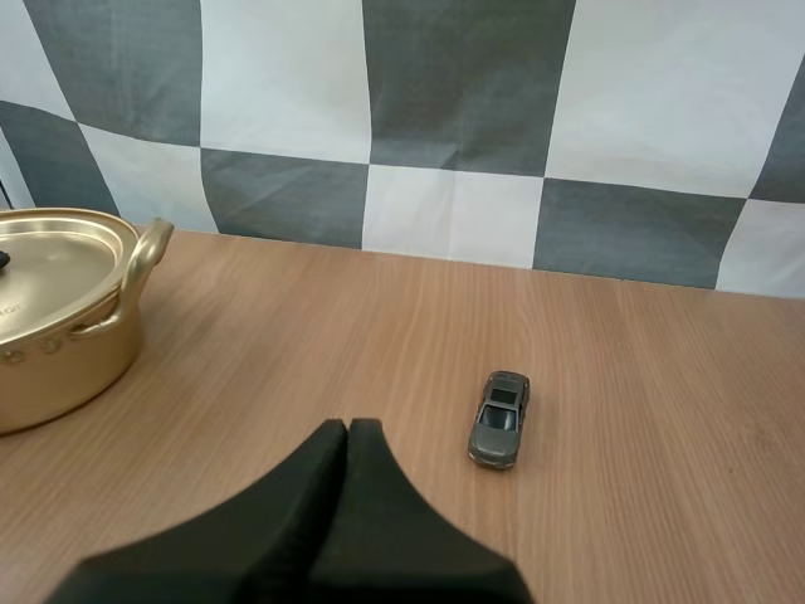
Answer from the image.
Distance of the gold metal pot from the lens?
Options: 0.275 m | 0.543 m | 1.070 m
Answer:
0.275 m
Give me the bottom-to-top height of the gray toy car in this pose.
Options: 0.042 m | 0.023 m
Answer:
0.023 m
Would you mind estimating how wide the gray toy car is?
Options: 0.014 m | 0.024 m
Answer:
0.024 m
